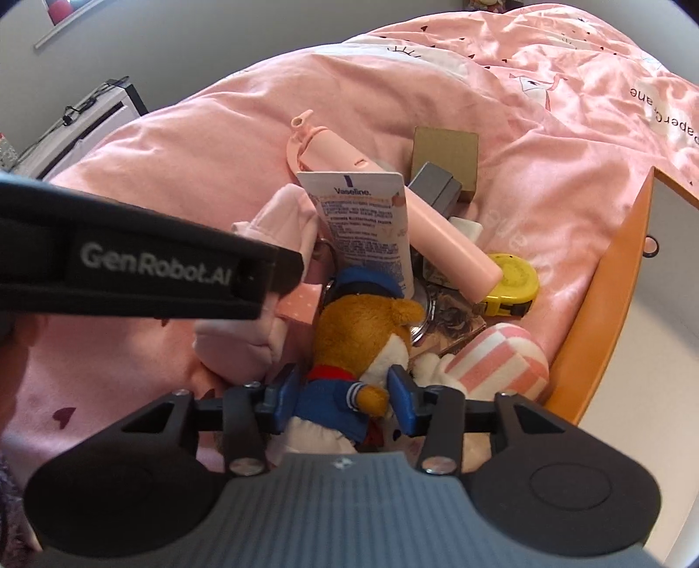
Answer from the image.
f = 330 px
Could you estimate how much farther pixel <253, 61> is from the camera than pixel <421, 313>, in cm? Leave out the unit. 89.2
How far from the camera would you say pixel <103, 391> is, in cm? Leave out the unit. 13.2
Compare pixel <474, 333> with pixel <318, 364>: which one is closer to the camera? pixel <318, 364>
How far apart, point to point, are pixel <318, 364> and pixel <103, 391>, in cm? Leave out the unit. 11.7
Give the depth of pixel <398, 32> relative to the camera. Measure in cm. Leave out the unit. 42.7
